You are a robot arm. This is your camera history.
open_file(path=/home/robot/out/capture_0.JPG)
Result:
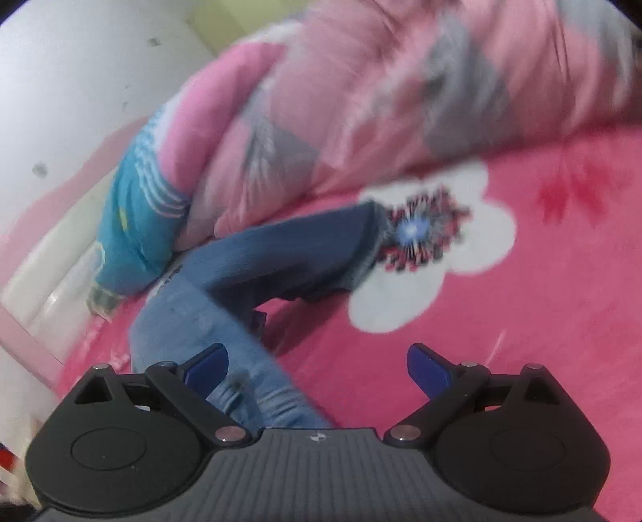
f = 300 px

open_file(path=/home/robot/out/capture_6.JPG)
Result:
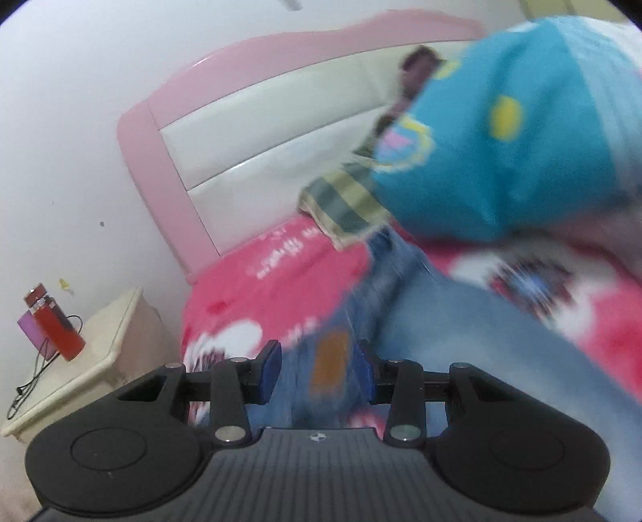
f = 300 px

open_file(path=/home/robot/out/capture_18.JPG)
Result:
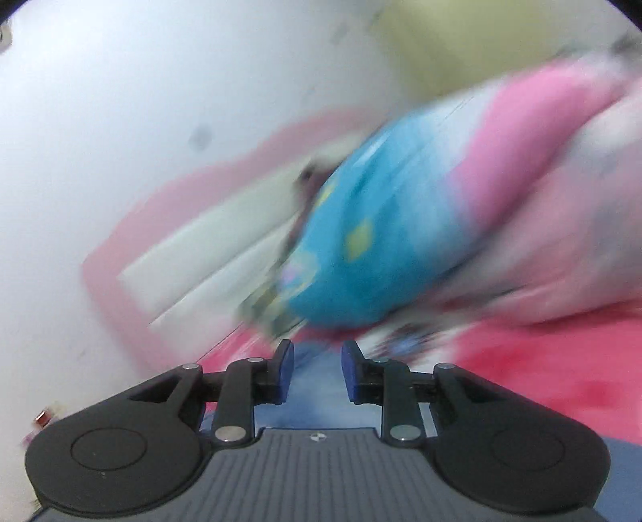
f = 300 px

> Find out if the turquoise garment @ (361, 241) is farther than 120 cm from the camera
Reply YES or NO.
NO
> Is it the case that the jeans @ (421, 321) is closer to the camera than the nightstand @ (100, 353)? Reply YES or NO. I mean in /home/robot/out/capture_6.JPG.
YES
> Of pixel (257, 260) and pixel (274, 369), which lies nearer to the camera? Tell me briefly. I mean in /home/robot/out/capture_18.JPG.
Pixel (274, 369) is in front.
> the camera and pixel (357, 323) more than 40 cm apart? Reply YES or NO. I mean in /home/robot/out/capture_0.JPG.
NO
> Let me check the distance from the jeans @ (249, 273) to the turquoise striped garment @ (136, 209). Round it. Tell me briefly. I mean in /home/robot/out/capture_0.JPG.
Straight line: 52 cm.
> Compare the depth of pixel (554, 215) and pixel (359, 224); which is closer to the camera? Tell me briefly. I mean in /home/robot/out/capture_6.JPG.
I'd say pixel (554, 215).
